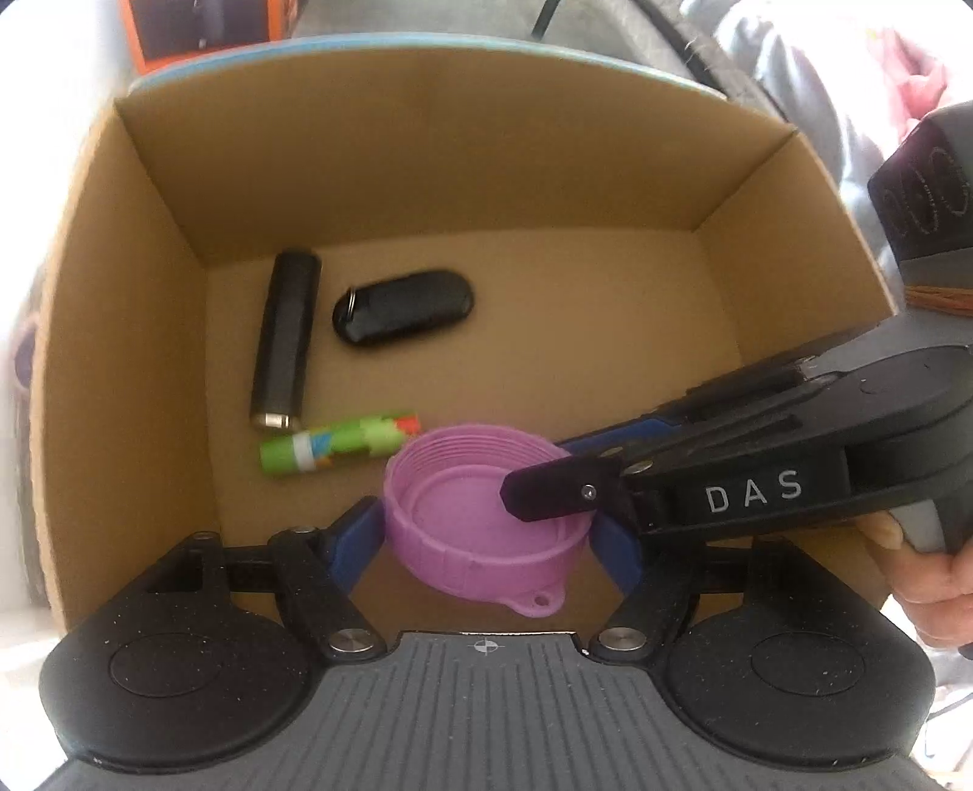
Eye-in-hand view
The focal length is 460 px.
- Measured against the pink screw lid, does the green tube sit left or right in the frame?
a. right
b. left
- b. left
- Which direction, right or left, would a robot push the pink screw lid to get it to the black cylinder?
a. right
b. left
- b. left
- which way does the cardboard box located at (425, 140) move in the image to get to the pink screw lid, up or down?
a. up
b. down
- b. down
